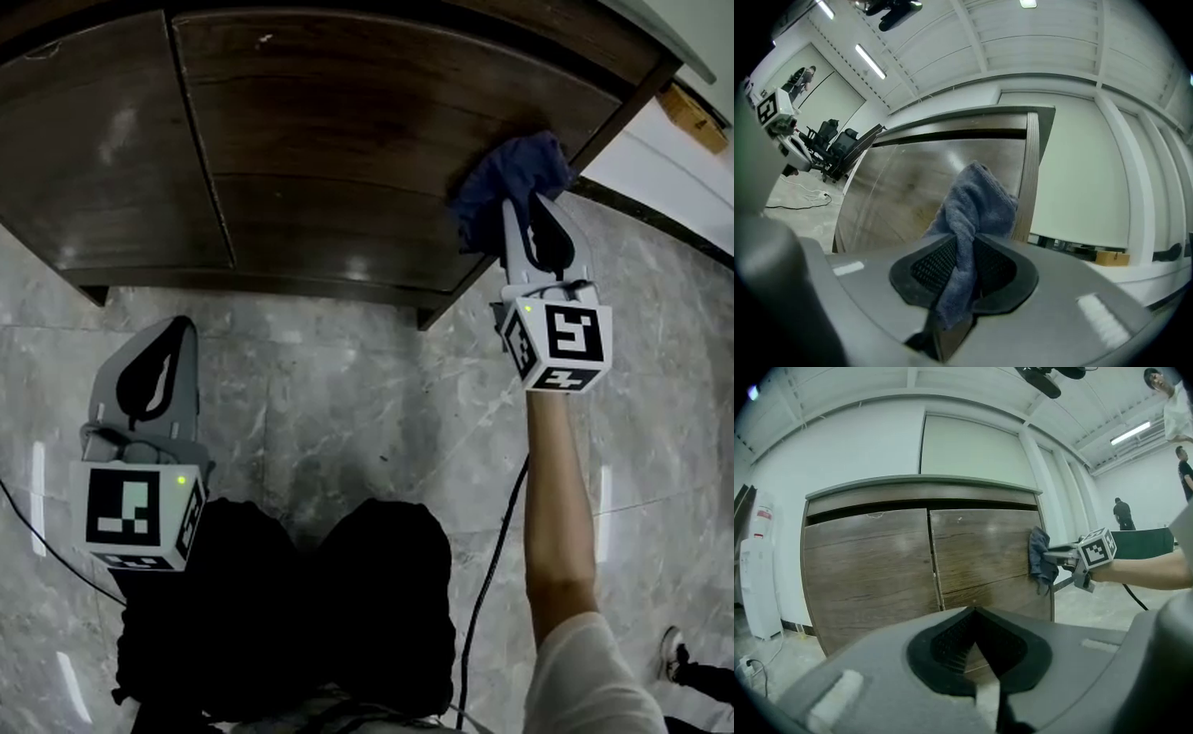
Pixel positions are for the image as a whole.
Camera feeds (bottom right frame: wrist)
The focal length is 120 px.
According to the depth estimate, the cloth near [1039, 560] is 12.8 inches from the camera.
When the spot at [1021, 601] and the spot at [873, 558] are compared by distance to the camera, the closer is the spot at [873, 558].
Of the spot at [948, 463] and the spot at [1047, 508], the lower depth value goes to the spot at [948, 463].
